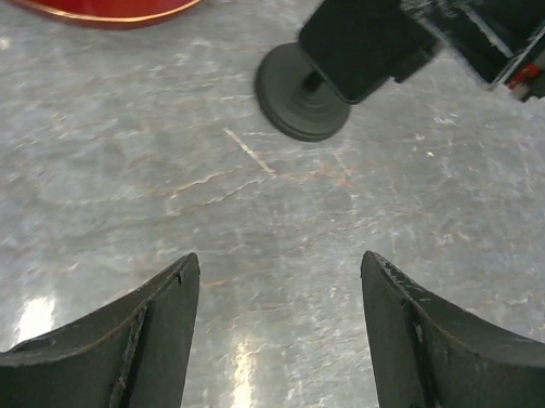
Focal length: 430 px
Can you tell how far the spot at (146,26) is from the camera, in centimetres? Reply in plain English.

It's roughly 41.8 centimeters from the lens.

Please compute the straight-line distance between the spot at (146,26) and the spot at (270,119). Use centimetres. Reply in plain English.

My estimate is 15.0 centimeters.

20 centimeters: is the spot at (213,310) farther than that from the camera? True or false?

true

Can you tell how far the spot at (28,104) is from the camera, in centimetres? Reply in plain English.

Maybe 36.3 centimeters.

